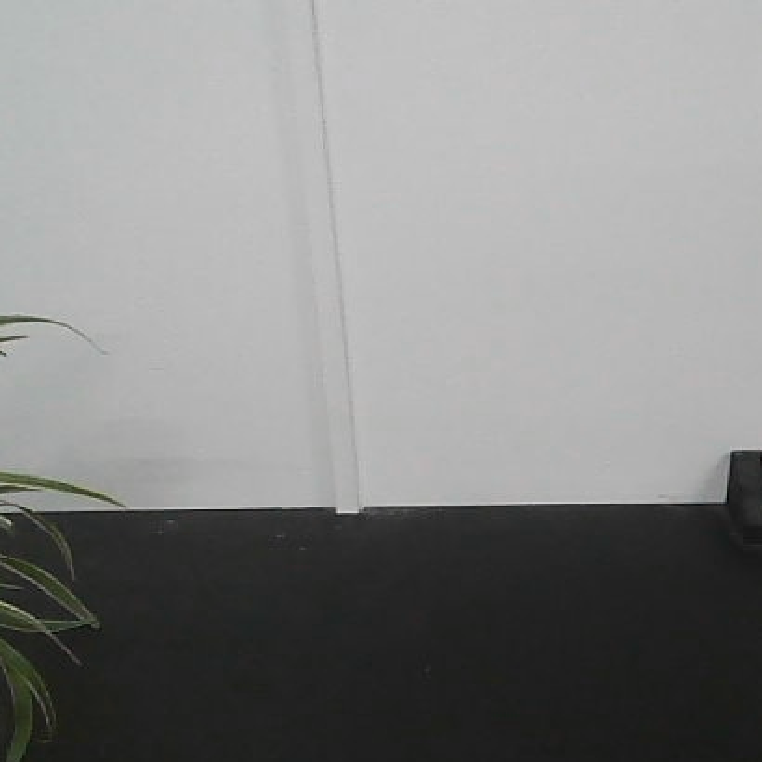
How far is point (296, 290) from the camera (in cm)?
94.0
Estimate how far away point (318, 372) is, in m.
0.978
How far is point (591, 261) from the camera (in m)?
0.937
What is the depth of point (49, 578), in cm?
84.4
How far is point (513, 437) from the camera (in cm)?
102.2
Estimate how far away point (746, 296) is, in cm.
95.3
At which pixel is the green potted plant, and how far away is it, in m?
(8, 604), 0.658 m
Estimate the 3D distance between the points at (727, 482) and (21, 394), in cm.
78.3
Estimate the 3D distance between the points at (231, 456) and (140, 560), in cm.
14.6
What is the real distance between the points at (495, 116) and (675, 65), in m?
0.176
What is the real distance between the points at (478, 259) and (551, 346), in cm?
12.1
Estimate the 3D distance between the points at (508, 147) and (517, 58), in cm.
8.0
